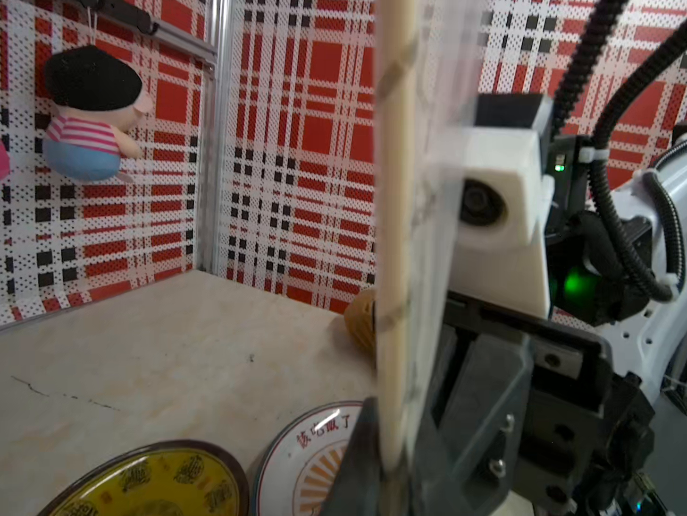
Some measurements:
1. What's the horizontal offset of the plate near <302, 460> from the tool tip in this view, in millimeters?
left: 91 millimeters
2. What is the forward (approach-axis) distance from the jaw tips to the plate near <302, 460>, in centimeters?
approx. 13.2 centimeters
